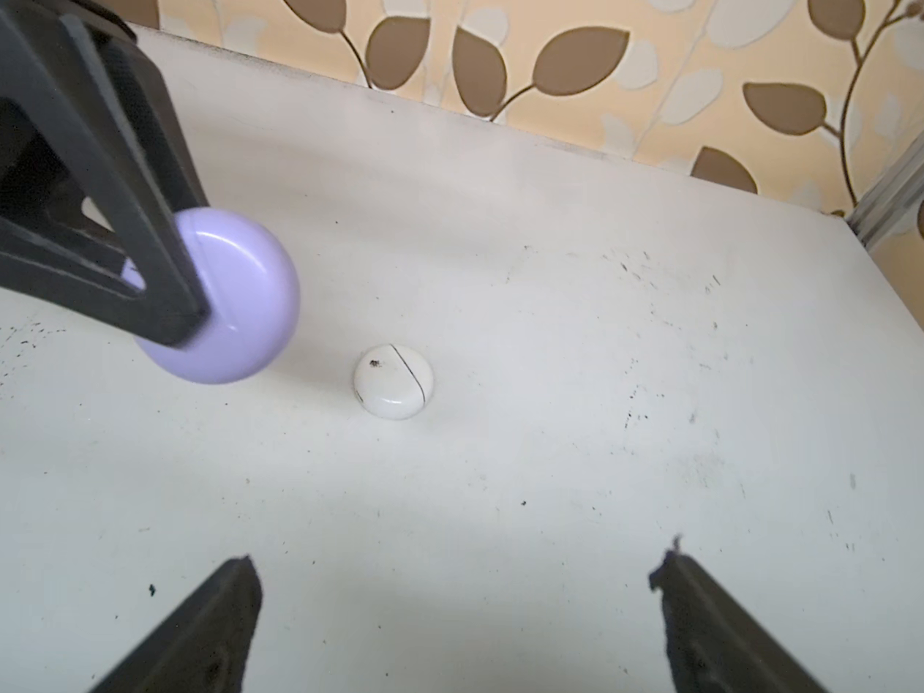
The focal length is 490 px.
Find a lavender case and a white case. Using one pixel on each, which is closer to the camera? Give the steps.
Lavender case: pixel (241, 304), depth ≈ 14.0 cm
White case: pixel (394, 381), depth ≈ 30.4 cm
Comparison: 14.0 < 30.4
Answer: lavender case
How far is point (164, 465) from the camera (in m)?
0.264
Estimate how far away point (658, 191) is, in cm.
58.7
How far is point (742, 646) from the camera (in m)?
0.067
